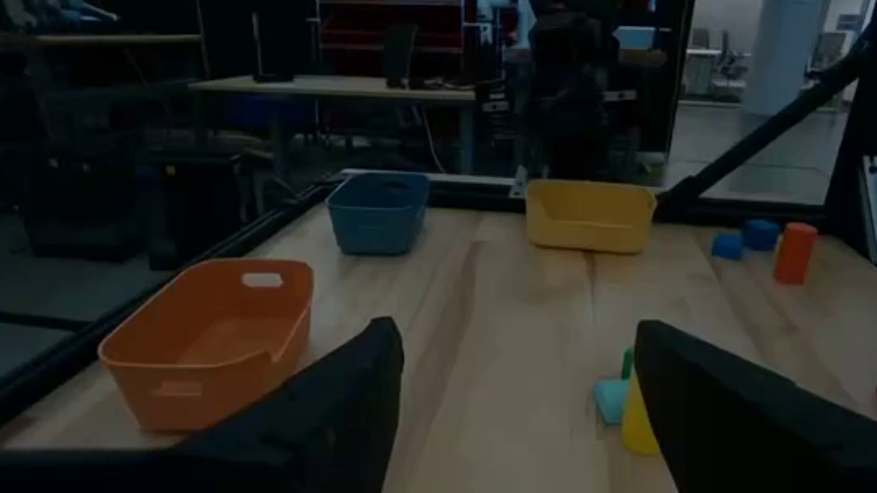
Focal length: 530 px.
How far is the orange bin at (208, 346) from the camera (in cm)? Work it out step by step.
Actual size ~ 15.7 cm
Edge pixels: (122, 392), (313, 280)
Size in the image = sqrt((313 - 122)**2 + (392 - 280)**2) = 221 px
Distance = focal length * actual size / size in the image = 530 * 15.7 / 221 = 37.7 cm
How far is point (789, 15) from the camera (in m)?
3.489
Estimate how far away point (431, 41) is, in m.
3.037
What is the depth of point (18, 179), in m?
2.340
